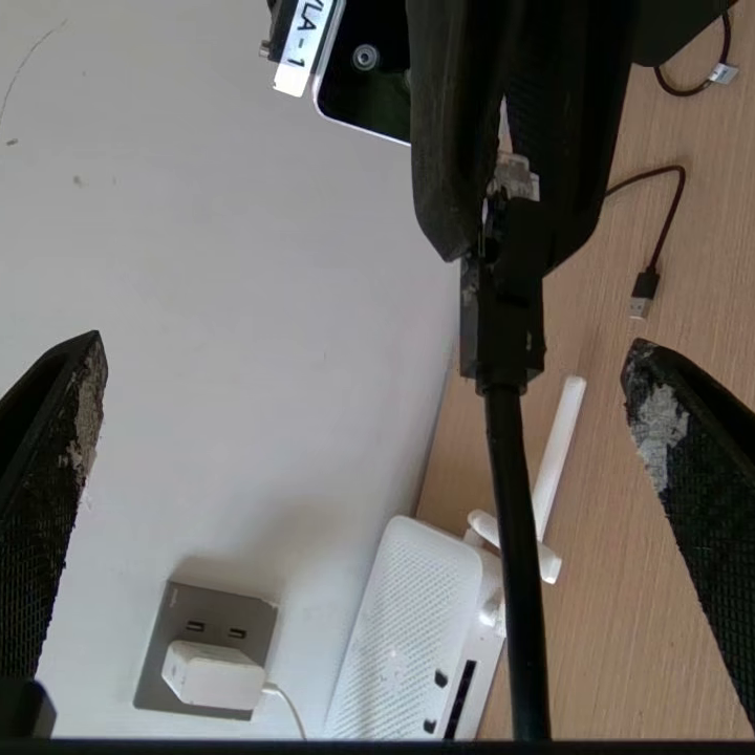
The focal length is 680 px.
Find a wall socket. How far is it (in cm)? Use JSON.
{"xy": [211, 617], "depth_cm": 49.5}
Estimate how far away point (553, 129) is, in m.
0.12
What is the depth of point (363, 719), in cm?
49.6
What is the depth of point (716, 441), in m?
0.08
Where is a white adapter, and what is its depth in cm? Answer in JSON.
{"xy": [211, 674], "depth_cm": 45.7}
